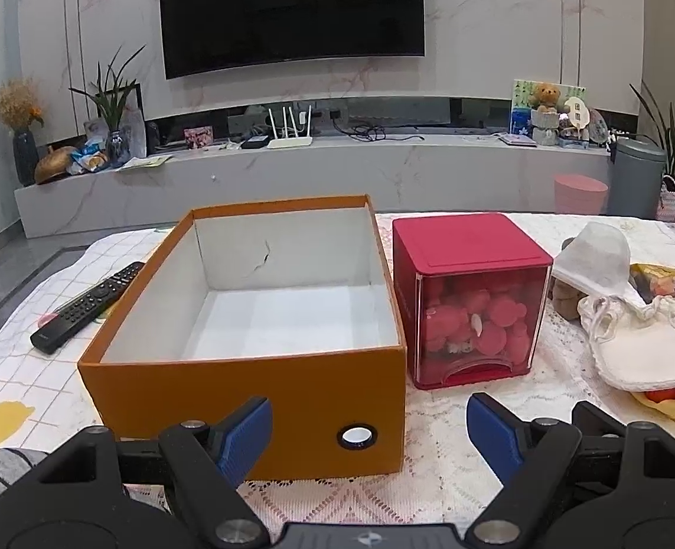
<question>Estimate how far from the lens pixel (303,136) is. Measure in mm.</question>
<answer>1942 millimetres</answer>
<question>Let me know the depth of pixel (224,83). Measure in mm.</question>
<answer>1915 millimetres</answer>
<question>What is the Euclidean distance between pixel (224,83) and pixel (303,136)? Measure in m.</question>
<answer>0.480 metres</answer>
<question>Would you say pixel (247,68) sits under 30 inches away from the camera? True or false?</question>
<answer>false</answer>
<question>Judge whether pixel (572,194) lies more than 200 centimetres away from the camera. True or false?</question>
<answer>false</answer>
